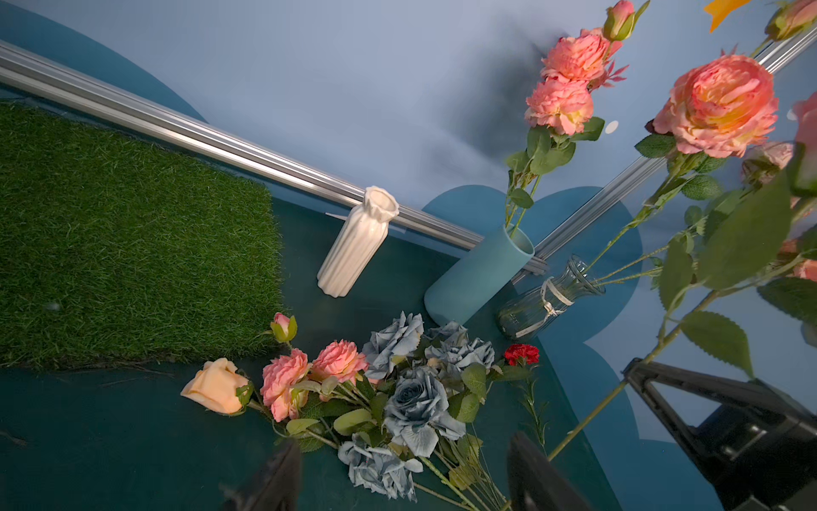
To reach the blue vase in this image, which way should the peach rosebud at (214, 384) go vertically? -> up
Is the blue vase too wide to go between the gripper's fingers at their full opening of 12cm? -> no
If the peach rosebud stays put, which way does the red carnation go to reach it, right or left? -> left
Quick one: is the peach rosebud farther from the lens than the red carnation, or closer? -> closer
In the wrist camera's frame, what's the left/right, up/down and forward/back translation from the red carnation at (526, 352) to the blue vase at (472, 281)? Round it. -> left: 13cm / up: 14cm / back: 10cm
